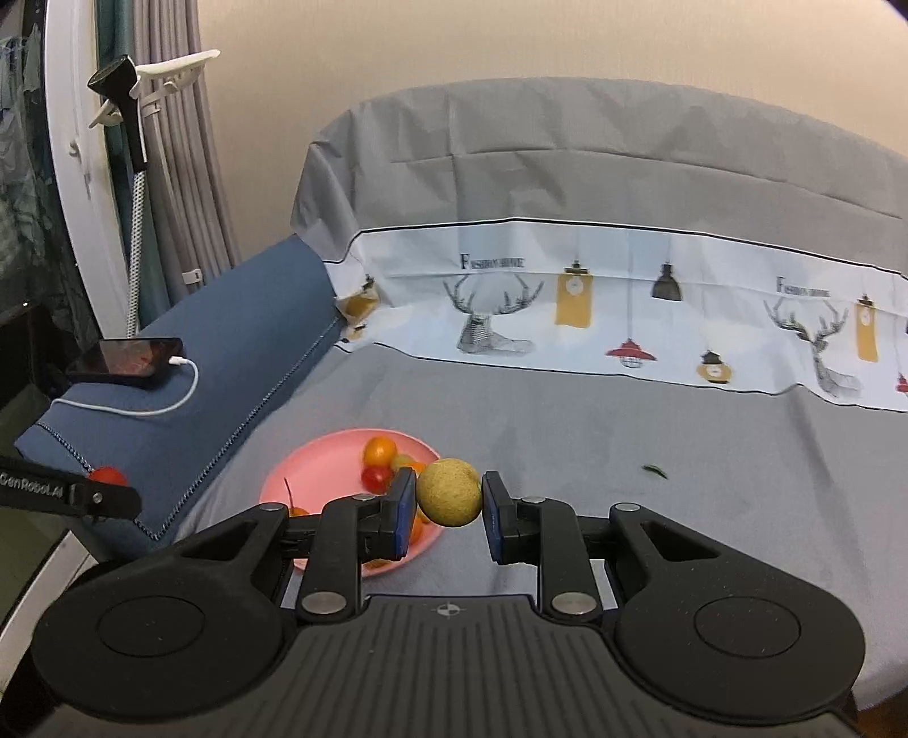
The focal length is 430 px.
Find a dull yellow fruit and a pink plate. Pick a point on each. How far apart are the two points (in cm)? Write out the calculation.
Dull yellow fruit: at (449, 495), depth ≈ 13.0 cm
Pink plate: at (323, 470), depth ≈ 45.5 cm
Difference in the image plane ≈ 15.6 cm
Depth difference = 45.5 - 13.0 = 32.5 cm
Distance = sqrt(difference in the image plane^2 + depth difference^2) = sqrt(15.6^2 + 32.5^2) = 36.1 cm
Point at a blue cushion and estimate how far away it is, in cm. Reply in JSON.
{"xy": [263, 324], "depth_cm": 54.0}
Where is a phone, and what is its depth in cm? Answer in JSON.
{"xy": [137, 362], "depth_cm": 36.9}
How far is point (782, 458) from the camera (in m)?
0.396
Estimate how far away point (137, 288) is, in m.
0.689
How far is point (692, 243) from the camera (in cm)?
62.9
